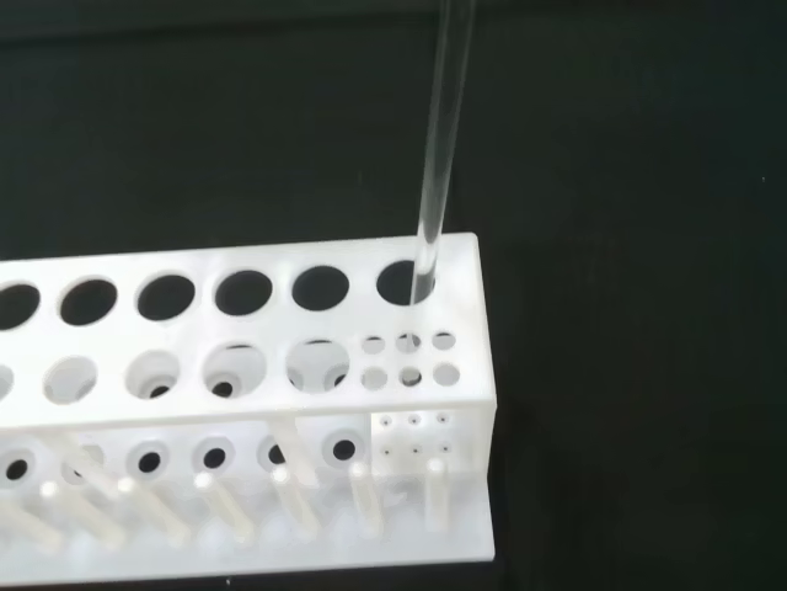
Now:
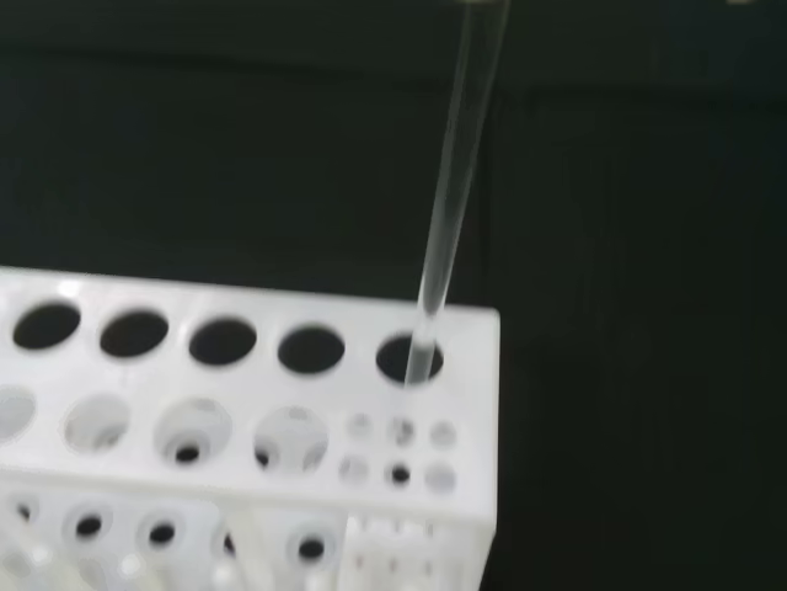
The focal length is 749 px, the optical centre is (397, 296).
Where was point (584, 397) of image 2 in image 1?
[557, 283]
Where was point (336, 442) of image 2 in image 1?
[355, 360]
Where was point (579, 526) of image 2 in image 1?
[566, 393]
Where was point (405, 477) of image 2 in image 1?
[416, 378]
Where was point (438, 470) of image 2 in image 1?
[443, 368]
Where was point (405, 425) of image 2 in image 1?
[411, 337]
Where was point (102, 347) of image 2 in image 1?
[141, 312]
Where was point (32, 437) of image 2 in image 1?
[102, 396]
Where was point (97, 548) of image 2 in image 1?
[163, 475]
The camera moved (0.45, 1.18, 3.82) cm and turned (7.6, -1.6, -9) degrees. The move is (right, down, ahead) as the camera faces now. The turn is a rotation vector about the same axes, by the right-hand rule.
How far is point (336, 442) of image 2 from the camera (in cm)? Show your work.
Same point in image 1: (355, 360)
Lens distortion: small
Corrected for the turn = (355, 360) rotated by (-7.6, 1.6, 9) degrees = (358, 455)
Parallax in x = 358 − 336 = 22 px
Pixels from centre = 358 − 397 = -39 px
Depth = (focal length × move right − pixels from centre × move ahead) / parallax = (749 × 0.45 − (-39) × 3.82) / 22 = (337.05 − (-148.98)) / 22 = 486.03 / 22 = 22.1 cm
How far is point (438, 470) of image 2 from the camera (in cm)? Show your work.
Same point in image 1: (443, 368)
Lens distortion: small
Corrected for the turn = (443, 368) rotated by (-7.6, 1.6, 9) degrees = (445, 478)
Parallax in y = 478 − 470 = 8 px, too small to triangulate
Depth ≈ 21.3 cm
